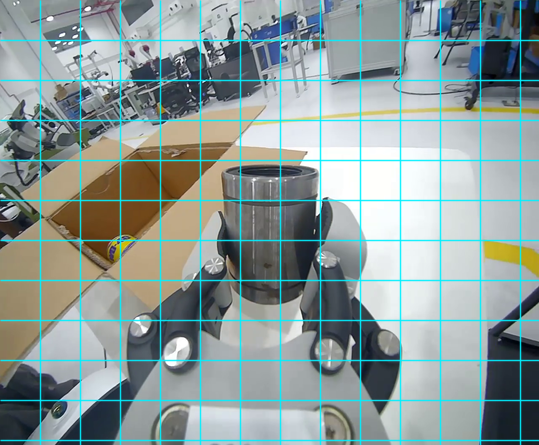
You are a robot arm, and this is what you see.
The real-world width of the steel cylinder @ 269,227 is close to 0.047 meters.
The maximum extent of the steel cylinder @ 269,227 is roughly 0.079 meters.
